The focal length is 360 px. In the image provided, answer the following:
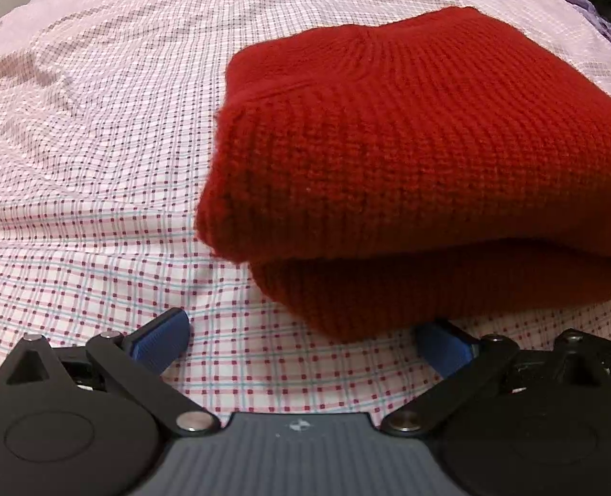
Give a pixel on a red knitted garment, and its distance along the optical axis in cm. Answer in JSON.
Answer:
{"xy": [426, 160], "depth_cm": 7.7}

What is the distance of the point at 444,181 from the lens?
0.077 m

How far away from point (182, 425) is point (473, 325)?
4.82 inches

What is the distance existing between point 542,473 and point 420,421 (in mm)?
27

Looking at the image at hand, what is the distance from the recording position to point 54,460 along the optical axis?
4.2 centimetres

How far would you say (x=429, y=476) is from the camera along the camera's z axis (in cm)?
4.7

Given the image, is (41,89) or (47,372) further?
(41,89)

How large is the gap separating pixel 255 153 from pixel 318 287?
0.156 feet

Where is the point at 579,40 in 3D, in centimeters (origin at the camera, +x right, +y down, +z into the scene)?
(45.2, -33.4, 38.4)

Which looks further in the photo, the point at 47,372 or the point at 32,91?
the point at 32,91

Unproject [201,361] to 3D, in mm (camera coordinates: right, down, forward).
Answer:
(-42, 46, 136)

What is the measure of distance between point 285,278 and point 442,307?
0.052 meters

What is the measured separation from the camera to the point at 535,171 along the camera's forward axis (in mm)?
75

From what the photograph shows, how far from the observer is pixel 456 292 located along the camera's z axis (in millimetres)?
108

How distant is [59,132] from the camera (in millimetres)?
236

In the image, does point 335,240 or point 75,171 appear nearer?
point 335,240

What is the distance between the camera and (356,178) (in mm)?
76

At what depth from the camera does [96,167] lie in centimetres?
20.6

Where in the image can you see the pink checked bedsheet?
(78, 189)
